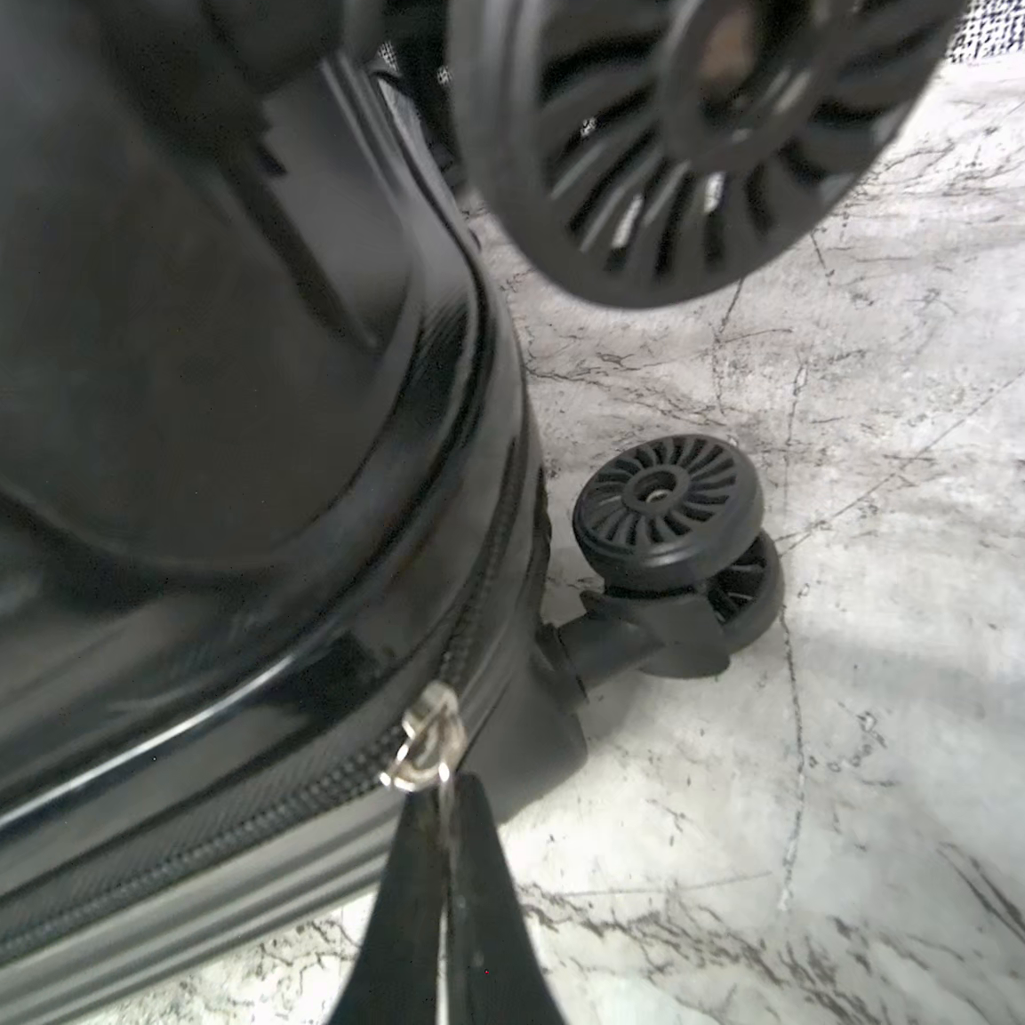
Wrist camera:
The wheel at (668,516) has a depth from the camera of 15.3 centimeters.
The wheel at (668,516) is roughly 4.7 centimeters across.
